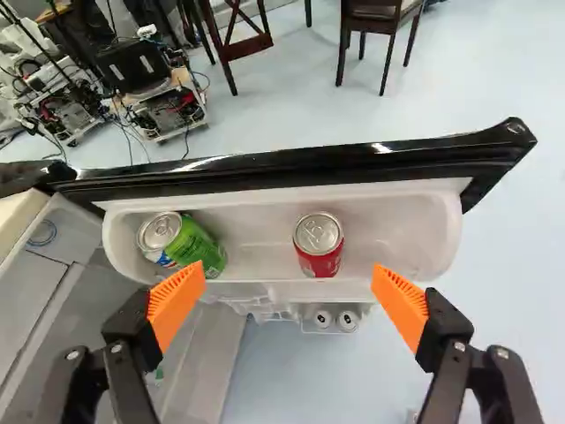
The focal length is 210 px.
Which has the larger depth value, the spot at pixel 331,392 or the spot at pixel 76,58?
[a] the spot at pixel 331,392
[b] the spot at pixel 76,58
[b]
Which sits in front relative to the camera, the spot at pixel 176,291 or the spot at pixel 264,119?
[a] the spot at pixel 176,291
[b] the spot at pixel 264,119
[a]
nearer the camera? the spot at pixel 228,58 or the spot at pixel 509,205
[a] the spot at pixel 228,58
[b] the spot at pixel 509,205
[b]
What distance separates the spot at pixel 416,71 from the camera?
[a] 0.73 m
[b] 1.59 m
[b]
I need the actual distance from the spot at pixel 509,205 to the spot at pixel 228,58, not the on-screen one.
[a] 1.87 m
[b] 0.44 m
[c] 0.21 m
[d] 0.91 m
[a]
